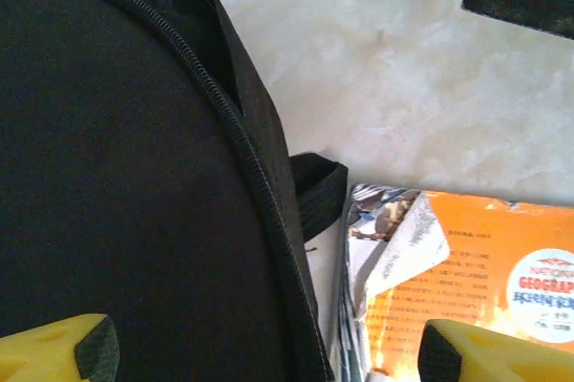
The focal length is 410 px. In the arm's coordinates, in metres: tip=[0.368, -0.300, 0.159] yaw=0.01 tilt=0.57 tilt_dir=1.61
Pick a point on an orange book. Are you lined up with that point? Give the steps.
Orange book: at (481, 278)
Spot straight below the gripper: (272, 275)
Error right in the image ≈ 0.116 m
Error up in the image ≈ -0.001 m
Image right, in the arm's axes = (cos(yaw), sin(yaw)) = (cos(0.01), sin(0.01)) = (1.000, 0.010)
Image up, in the arm's axes = (-sin(yaw), cos(yaw)) = (-0.010, 1.000)
Move = error right · image right + error up · image up = 0.116 · (1.000, 0.010) + (-0.001) · (-0.010, 1.000) = (0.116, 0.000) m
New position = tip + move = (0.368, -0.300) + (0.116, 0.000) = (0.484, -0.300) m
Length of the move = √(0.116² + 0.000²) = 0.116 m
Lined up (within 0.02 m)? 0.116 ≥ 0.02, so no
